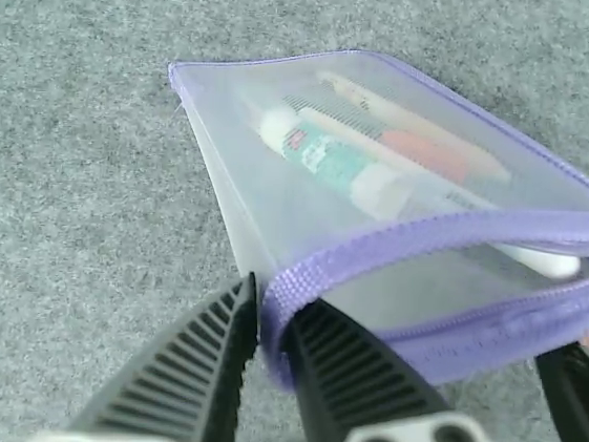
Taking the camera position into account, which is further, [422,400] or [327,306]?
[327,306]

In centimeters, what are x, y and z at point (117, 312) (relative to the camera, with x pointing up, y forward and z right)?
(-5.3, 27.6, -10.2)

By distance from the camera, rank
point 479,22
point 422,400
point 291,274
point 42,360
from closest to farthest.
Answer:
1. point 422,400
2. point 291,274
3. point 42,360
4. point 479,22

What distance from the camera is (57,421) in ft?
0.887

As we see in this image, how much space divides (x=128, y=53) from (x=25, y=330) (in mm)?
171

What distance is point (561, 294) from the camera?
129mm

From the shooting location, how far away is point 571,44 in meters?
0.304

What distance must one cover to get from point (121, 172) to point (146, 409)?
219 mm

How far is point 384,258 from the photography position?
10.6cm

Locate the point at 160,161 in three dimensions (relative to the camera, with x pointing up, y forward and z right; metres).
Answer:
(0.036, 0.282, -0.080)

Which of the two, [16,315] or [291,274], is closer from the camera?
[291,274]

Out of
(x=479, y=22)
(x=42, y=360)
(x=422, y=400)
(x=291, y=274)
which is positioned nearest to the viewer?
(x=422, y=400)

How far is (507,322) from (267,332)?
0.213 feet

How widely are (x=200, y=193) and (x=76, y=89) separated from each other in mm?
95

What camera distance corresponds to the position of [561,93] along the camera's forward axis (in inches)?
11.88

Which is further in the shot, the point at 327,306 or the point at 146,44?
the point at 146,44

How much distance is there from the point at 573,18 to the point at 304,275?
0.992ft

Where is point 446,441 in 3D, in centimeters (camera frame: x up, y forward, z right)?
(-3.4, 7.4, 2.3)

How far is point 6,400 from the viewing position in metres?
0.269

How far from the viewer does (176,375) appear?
93 mm

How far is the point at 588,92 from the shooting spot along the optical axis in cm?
30.3

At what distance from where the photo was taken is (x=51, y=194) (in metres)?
0.276

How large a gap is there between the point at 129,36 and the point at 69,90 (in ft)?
0.157
